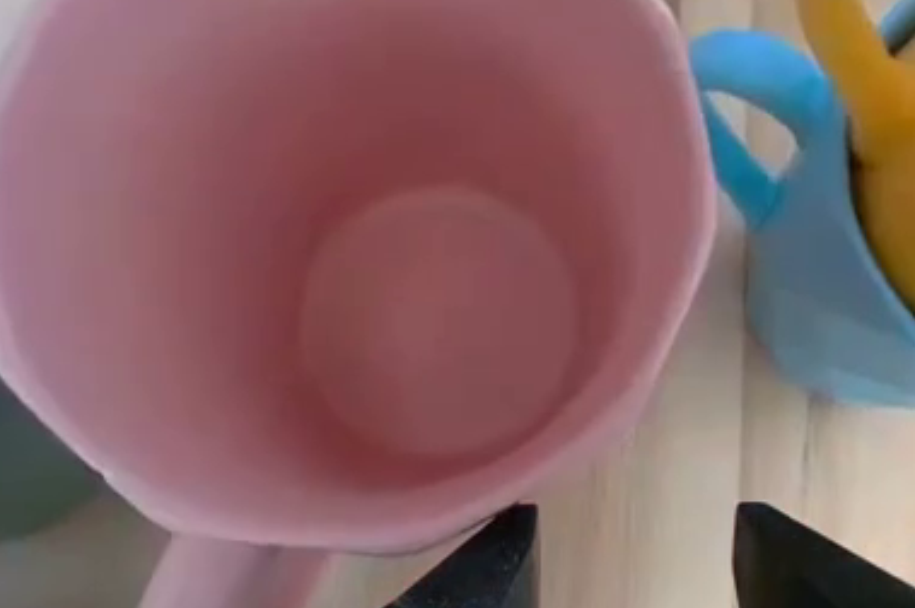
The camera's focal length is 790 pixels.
Looking at a see-through print of this image from the printed side, is the blue mug @ (843,334) to the left or right of the pink mug @ (428,283)?
[A] left
[B] right
[B]
Which side of the blue mug @ (843,334), left or right in the camera view, faces away from the pink mug @ (428,283)?
[A] left
[B] right
[B]
